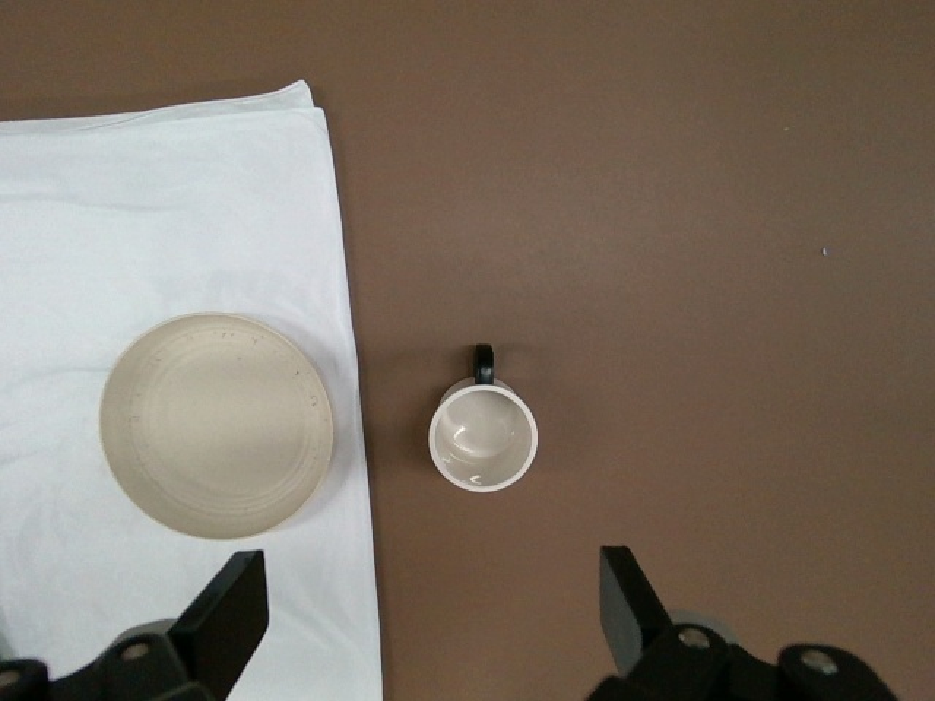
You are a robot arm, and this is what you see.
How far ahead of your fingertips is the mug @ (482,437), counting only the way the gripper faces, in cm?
40.9cm

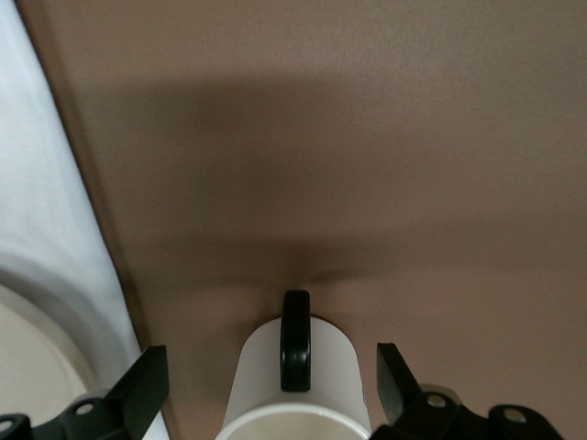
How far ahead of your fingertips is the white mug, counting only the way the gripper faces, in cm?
2.4cm

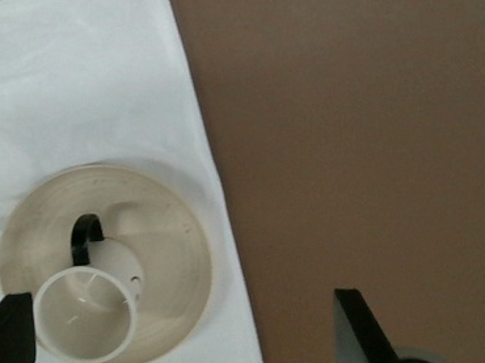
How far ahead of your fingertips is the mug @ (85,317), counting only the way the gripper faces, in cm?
37.3cm

